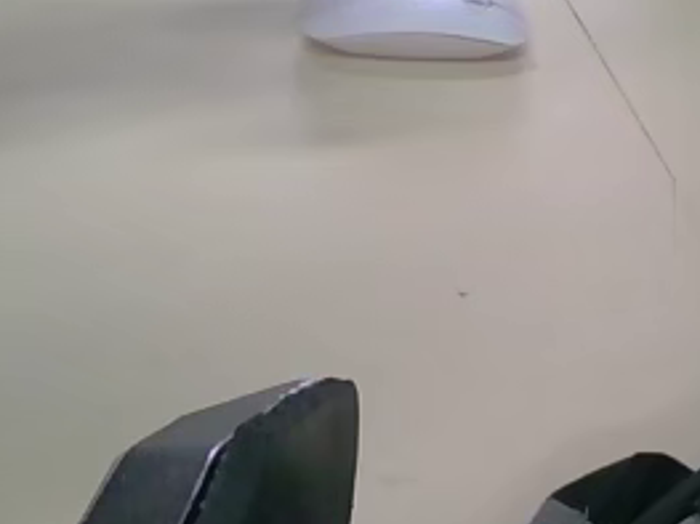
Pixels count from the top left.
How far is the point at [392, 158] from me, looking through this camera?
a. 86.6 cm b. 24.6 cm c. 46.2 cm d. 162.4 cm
c.
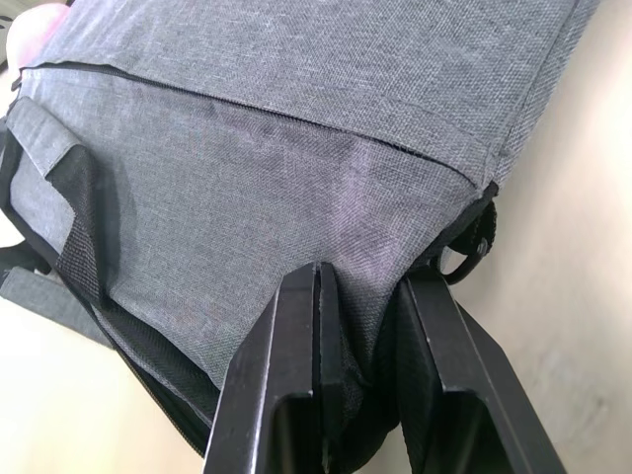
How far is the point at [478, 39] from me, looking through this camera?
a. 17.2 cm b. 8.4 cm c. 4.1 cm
b.
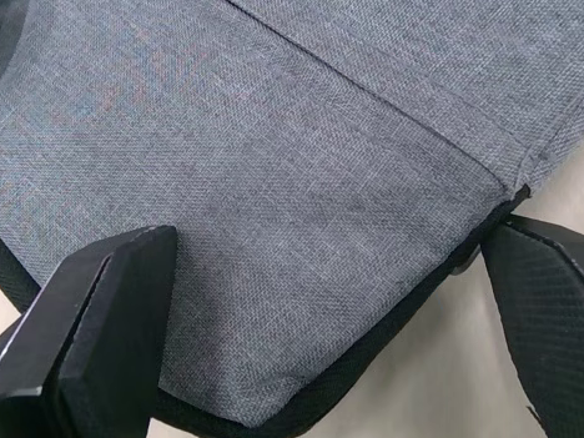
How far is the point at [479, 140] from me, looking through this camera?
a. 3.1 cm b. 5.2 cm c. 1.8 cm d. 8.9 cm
d.
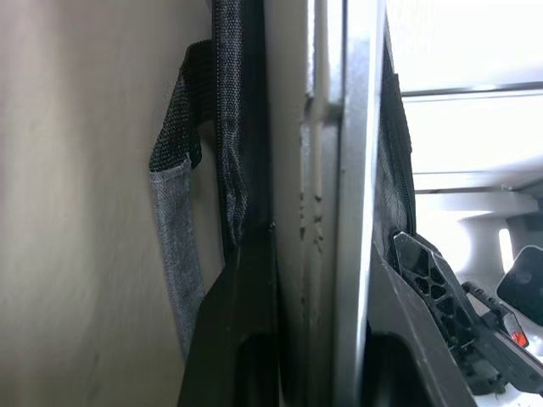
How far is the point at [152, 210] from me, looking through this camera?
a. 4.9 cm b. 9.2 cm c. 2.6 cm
b.
